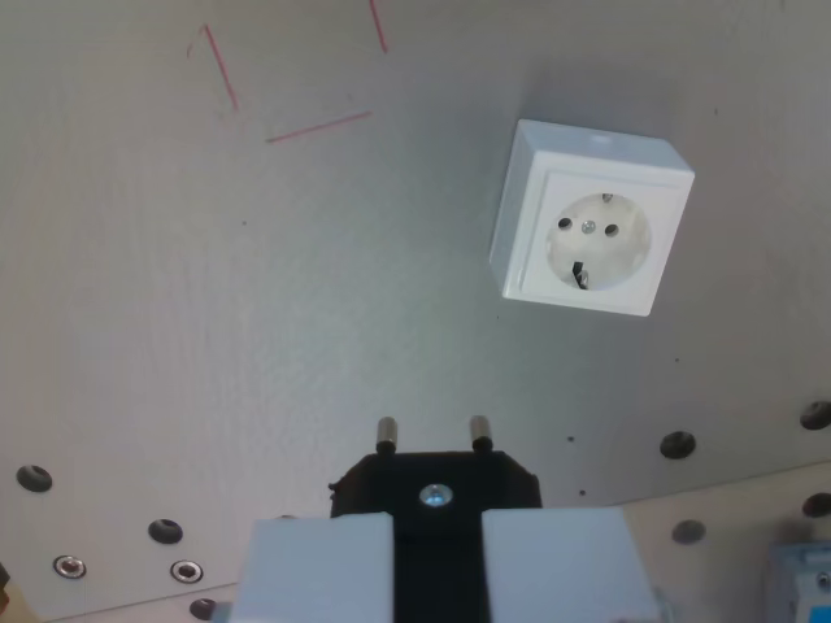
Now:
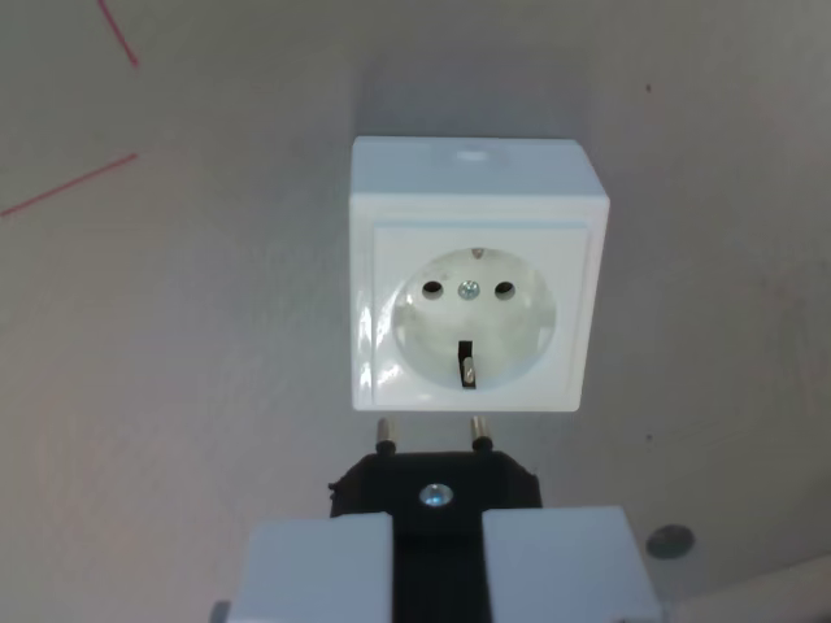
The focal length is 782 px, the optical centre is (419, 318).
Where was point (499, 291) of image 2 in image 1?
[607, 230]
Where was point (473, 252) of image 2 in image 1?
[603, 197]
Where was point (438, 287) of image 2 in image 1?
[568, 222]
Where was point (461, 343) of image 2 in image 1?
[576, 263]
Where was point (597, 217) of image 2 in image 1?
[686, 184]
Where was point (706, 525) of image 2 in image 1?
[707, 435]
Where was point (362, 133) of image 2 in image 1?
[523, 116]
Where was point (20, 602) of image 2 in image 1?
[192, 438]
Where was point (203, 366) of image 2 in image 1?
[375, 268]
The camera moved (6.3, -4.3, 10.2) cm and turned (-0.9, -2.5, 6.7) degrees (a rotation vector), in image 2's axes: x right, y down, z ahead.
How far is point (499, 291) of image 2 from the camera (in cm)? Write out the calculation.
Same point in image 1: (607, 230)
Lens distortion: small
Corrected for the turn = (607, 230) rotated by (0.9, 2.5, -6.7) degrees = (631, 193)
Shift in x = 631 − 499 = 132 px
Pixels from centre = 631 − 419 = 212 px
Depth = (focal length × move right − pixels from centre × move ahead) / shift = (782 × 6.3 − 212 × 10.2) / 132 = (4926.6 − 2162.4) / 132 = 2764.2 / 132 = 20.9 cm
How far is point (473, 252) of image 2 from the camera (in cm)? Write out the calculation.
Same point in image 1: (603, 197)
Lens distortion: small
Corrected for the turn = (603, 197) rotated by (0.9, 2.5, -6.7) degrees = (624, 160)
Shift in x = 624 − 473 = 151 px
Pixels from centre = 624 − 419 = 205 px
Depth = (focal length × move right − pixels from centre × move ahead) / shift = (782 × 6.3 − 205 × 10.2) / 151 = (4926.6 − 2091) / 151 = 2835.6 / 151 = 18.8 cm
